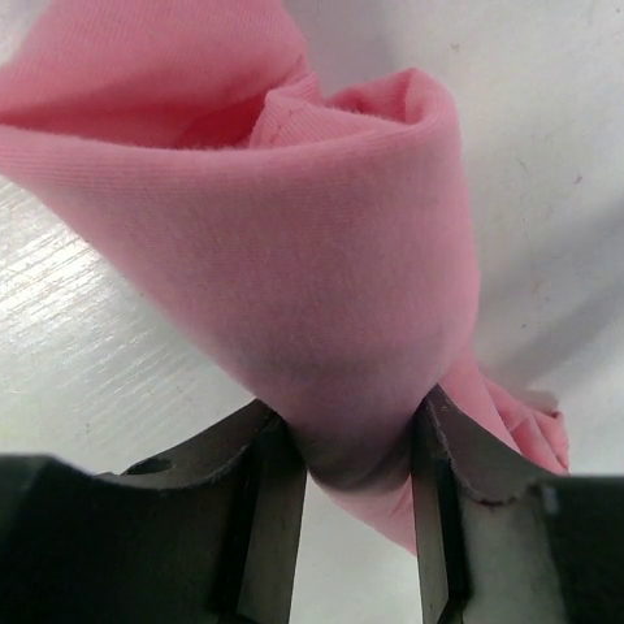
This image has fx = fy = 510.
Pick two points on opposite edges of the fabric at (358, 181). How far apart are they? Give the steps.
Real span ≈ 7.9 cm
Opposite edges: (202, 347), (445, 91)
Span in the image = √((445 - 202)² + (347 - 91)²) = 353 px
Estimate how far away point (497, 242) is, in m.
0.169
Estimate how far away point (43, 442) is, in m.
0.141
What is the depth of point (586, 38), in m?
0.138
